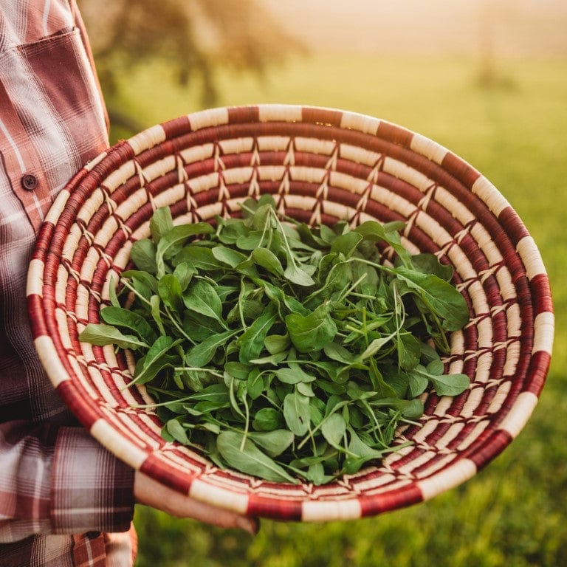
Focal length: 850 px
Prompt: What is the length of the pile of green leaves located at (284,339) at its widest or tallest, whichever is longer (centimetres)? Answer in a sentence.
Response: The real-world length of the pile of green leaves located at (284,339) comes to approximately 26 cm.

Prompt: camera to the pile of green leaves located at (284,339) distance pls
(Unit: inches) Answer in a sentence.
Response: In camera coordinates, the pile of green leaves located at (284,339) has a depth of 22 in.

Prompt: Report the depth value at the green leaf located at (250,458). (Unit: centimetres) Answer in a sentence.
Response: Looking through the camera, the green leaf located at (250,458) is about 51 cm away.

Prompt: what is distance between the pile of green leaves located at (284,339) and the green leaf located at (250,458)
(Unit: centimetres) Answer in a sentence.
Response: The estimated distance from the green leaf located at (250,458) to the pile of green leaves located at (284,339) is 9 cm.

